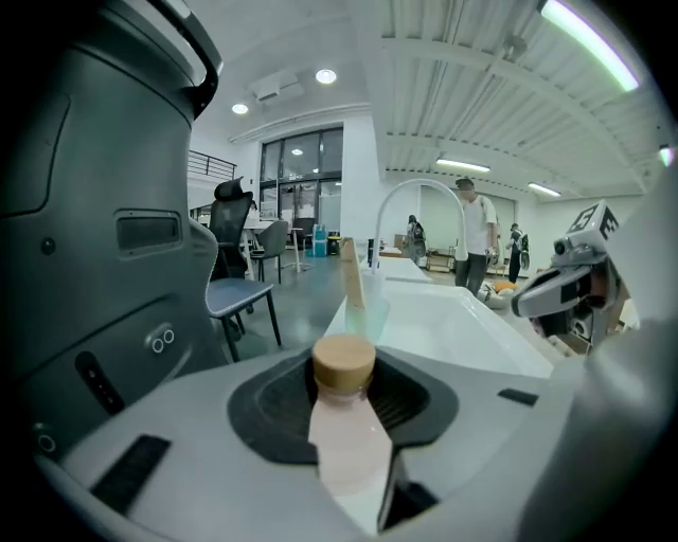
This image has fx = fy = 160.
Depth check: which is nearer the camera, pixel (373, 183) or pixel (228, 203)?
[1] pixel (228, 203)
[2] pixel (373, 183)
1
How far from pixel (411, 161) is pixel (228, 203)?
[1] 7.9 m
[2] 3.9 m
[3] 16.1 m
[4] 1.9 m
2
Is pixel (379, 187) at less than 1.7 m from the camera?
[1] Yes
[2] No
2
Range to pixel (411, 161)?
[1] 1.8 m
[2] 3.2 m
2
Compute the norm of the vector from pixel (373, 183) to pixel (316, 315).
[1] 4.0 m
[2] 6.8 m
1
Say the depth of pixel (316, 315).
[1] 1.3 m
[2] 2.2 m
[3] 3.6 m
[4] 5.9 m
1
Estimate the distance from the camera to pixel (219, 250).
[1] 1.3 m
[2] 2.3 m
[3] 0.8 m
3
